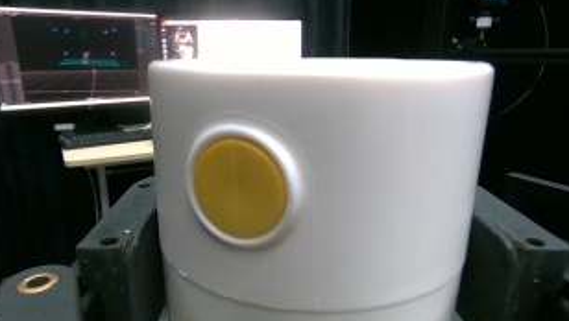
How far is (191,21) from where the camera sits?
1656mm

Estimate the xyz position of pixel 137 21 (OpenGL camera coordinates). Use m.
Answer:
(-0.573, 0.542, -1.550)

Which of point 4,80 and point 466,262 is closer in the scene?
point 466,262

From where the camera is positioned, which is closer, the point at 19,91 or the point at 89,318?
the point at 89,318

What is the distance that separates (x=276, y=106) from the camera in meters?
0.06

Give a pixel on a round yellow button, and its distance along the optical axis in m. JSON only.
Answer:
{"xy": [239, 187], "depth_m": 0.058}

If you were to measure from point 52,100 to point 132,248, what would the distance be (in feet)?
5.26

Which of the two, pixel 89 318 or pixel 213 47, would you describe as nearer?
pixel 89 318

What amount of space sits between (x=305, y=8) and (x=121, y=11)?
86.9cm

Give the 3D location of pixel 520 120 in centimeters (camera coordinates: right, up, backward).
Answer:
(67.1, 11.2, -119.0)

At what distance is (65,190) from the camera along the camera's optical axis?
1600mm

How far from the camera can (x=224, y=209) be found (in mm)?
60

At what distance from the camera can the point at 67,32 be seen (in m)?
1.42

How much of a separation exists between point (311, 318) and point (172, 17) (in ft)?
5.76

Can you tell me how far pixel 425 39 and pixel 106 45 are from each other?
114.8 cm

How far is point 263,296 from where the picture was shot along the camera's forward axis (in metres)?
0.06

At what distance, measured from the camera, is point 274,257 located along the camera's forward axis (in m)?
0.06

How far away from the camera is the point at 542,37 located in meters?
1.17
